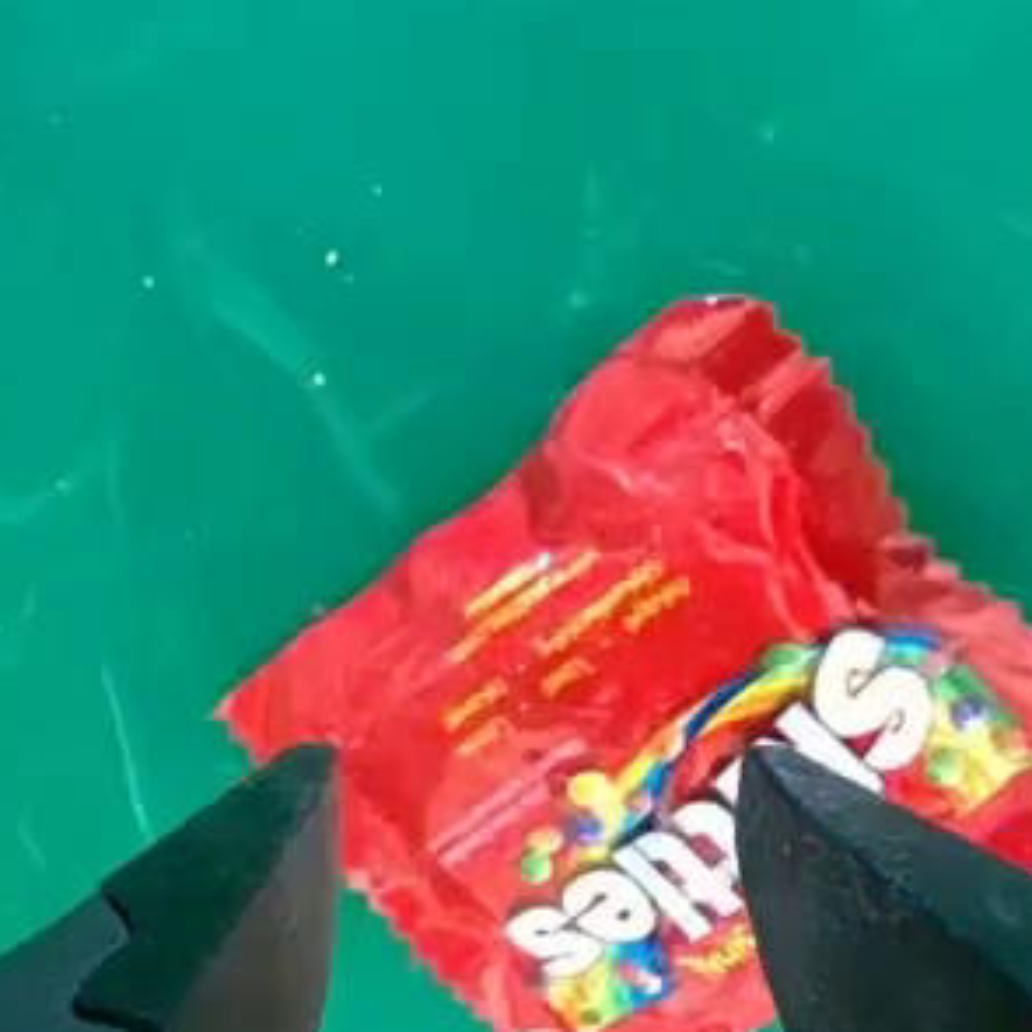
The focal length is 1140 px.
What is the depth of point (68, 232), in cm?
14.1
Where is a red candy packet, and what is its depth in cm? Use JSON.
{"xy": [687, 603], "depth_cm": 12.5}
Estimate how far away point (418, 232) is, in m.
0.13
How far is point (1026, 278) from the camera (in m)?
0.12
